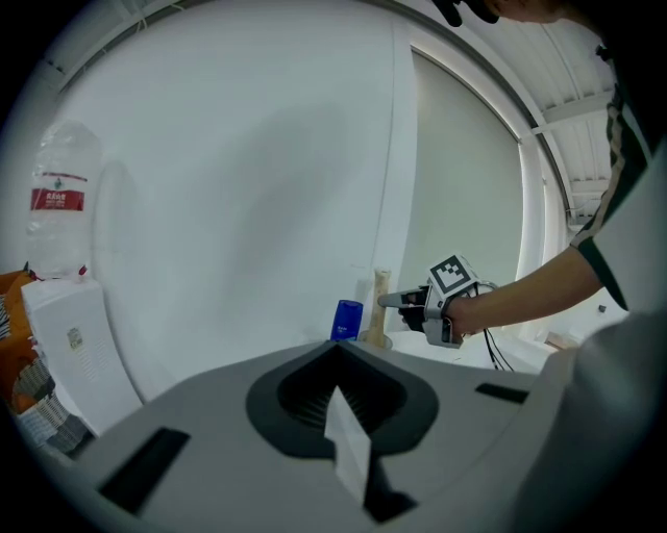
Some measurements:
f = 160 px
Depth-wise, of the toothbrush located at (383, 286) and the point at (353, 279), the nearer is the toothbrush located at (383, 286).
The point at (443, 254) is more remote from the camera than the point at (255, 150) by 31.7 centimeters.
Measured from the camera, the point at (290, 313) is 38.4 centimeters away.
A string stretched from the point at (391, 255) to the toothbrush located at (383, 286) would measure 11.7 centimeters.
As far as I can tell, the point at (212, 293) is 33.6 centimeters from the camera.
Of the two, the point at (316, 189) and the point at (391, 255), the one nearest the camera is the point at (316, 189).
